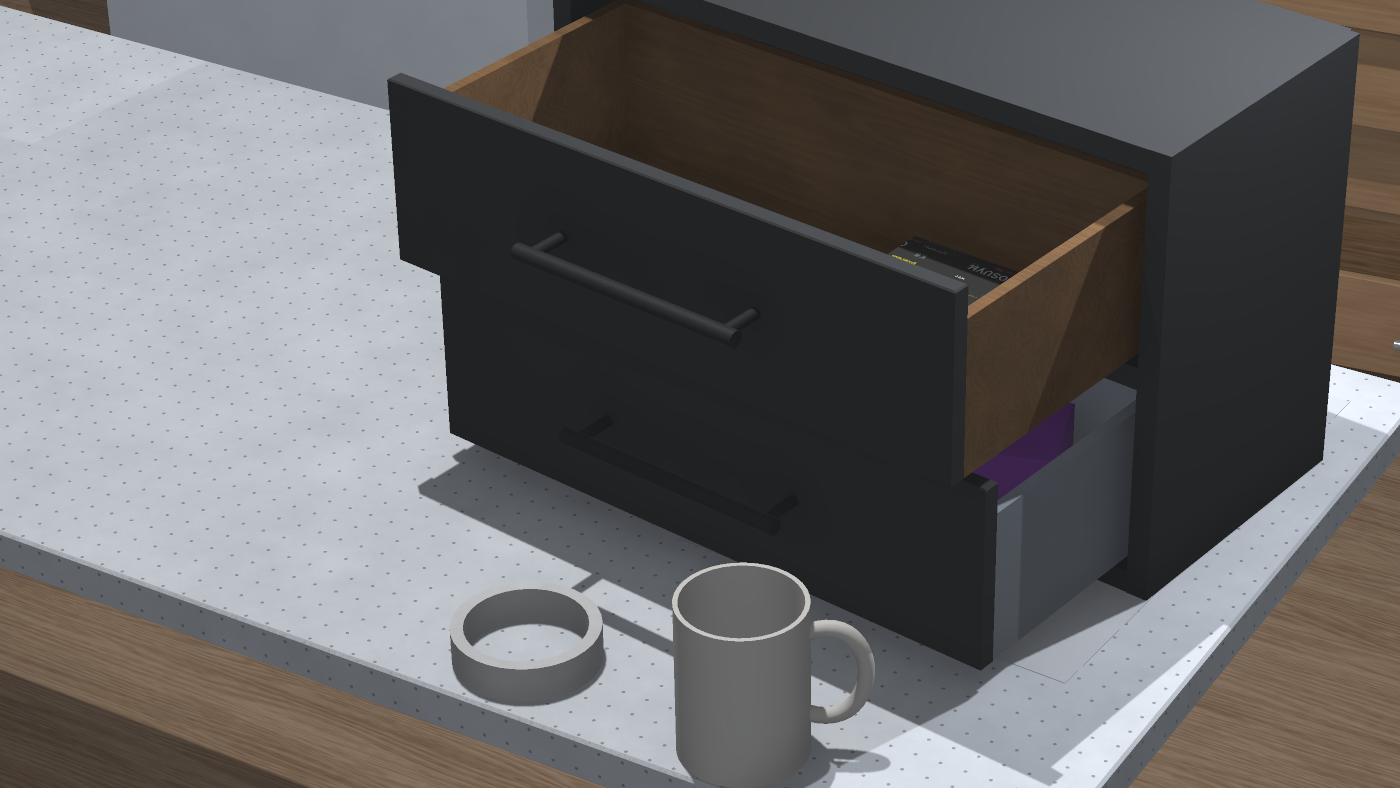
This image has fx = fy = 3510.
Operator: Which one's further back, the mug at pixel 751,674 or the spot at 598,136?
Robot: spot at 598,136
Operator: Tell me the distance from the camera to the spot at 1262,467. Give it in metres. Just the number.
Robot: 2.23
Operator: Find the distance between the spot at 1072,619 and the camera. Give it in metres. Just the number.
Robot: 2.14
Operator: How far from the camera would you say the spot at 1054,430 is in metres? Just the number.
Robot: 2.19
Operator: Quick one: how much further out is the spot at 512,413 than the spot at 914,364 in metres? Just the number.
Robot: 0.31
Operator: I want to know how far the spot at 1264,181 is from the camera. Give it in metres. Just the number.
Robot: 2.10
